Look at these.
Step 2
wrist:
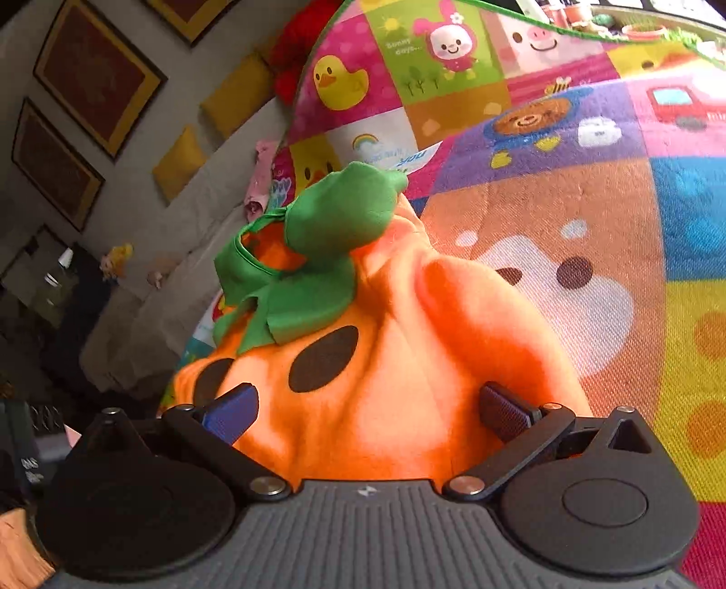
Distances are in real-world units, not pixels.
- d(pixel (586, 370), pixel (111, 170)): 243.7 centimeters
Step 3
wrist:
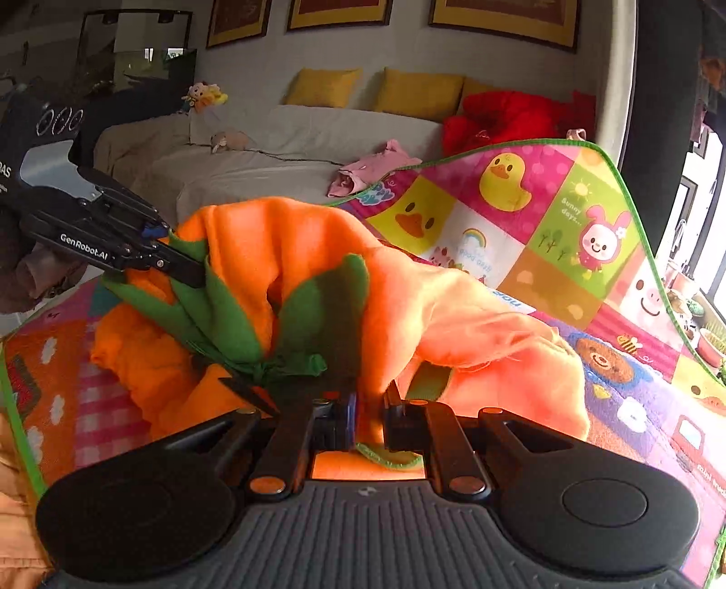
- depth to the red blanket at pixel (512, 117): 93.0 centimeters
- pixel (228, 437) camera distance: 7.1 centimeters
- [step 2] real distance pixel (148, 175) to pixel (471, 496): 221.1 centimeters
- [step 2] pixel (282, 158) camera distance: 82.5 centimeters
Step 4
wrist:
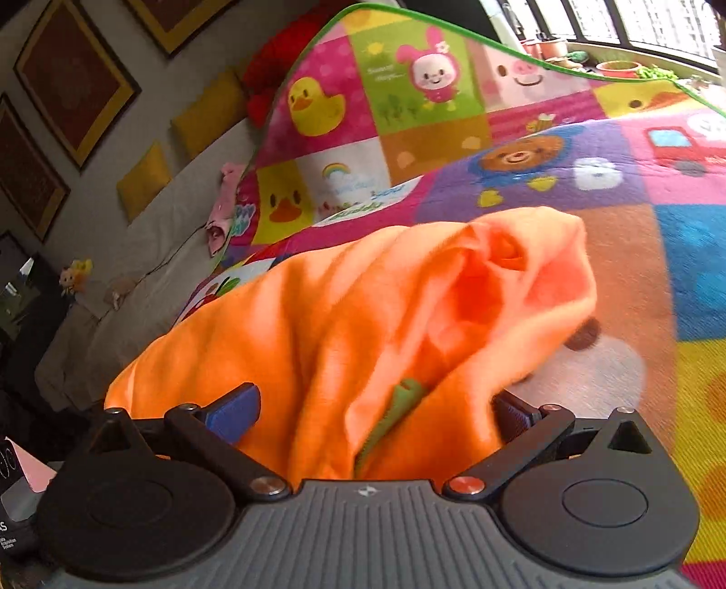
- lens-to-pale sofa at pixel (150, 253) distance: 148.6 centimeters
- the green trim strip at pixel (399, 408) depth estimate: 10.8 centimeters
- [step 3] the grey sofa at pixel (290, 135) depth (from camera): 155.9 centimeters
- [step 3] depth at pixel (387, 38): 130.9 centimeters
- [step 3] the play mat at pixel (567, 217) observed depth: 54.2 centimeters
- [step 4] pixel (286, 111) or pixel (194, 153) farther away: pixel (194, 153)
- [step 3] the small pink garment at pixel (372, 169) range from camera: 107.1 centimeters
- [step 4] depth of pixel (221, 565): 3.4 centimeters
